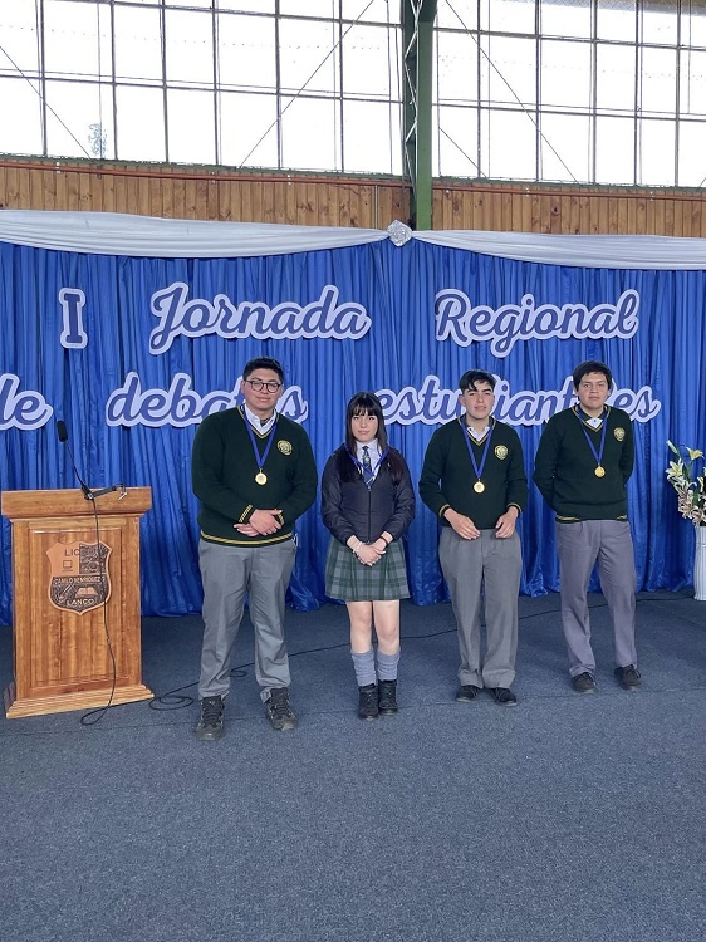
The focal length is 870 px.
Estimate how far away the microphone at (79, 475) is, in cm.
376.4
